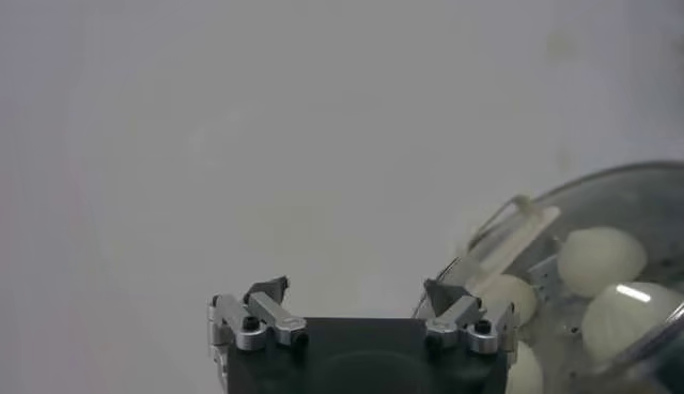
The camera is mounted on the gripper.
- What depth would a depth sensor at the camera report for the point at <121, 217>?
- 0.63 m.
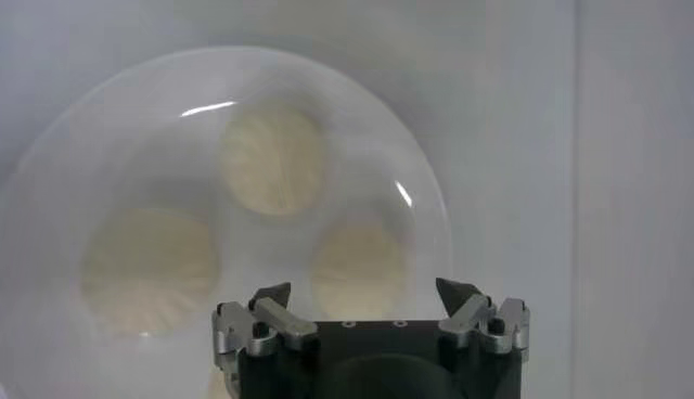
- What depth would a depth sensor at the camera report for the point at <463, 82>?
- 0.36 m.
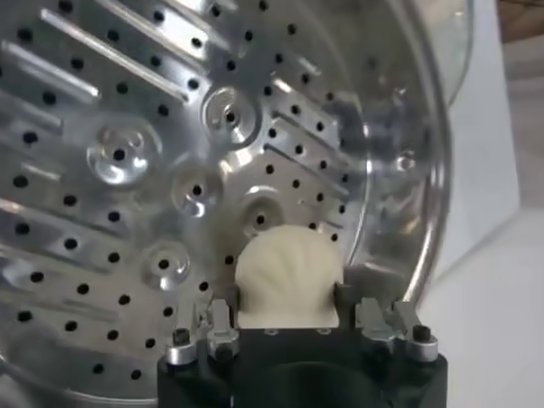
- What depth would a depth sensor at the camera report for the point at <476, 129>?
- 0.58 m.
